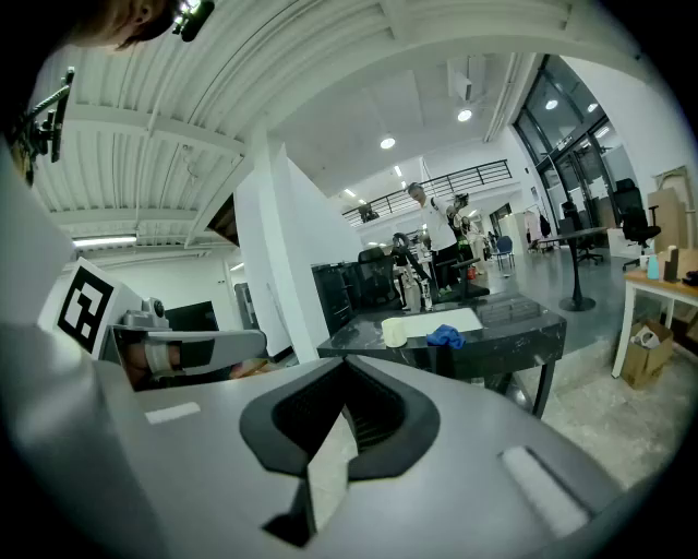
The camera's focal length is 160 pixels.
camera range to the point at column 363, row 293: 204cm
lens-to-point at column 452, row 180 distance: 502cm
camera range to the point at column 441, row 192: 531cm
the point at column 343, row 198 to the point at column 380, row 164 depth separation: 131cm
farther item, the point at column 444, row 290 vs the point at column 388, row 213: the point at column 388, row 213
